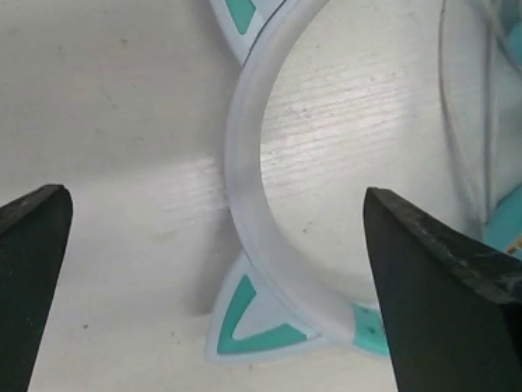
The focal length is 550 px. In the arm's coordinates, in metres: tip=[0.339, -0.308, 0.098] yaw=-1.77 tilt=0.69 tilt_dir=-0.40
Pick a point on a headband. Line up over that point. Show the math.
Headband: pixel (259, 98)
Going straight down, the gripper lands at: (192, 139)
Error right in the image ≈ 0.025 m
Error up in the image ≈ 0.018 m
Image right, in the arm's axes = (cos(yaw), sin(yaw)) = (cos(-1.77), sin(-1.77)) = (-0.198, -0.980)
Image up, in the arm's axes = (-sin(yaw), cos(yaw)) = (0.980, -0.198)
Move = error right × image right + error up × image up = 0.025 × (-0.198, -0.980) + 0.018 × (0.980, -0.198) = (0.013, -0.028) m
New position = tip + move = (0.339, -0.308) + (0.013, -0.028) = (0.352, -0.336) m
Distance to move = √(0.013² + (-0.028)²) = 0.031 m
Already lined up (within 0.02 m)? 0.031 ≥ 0.02, so no
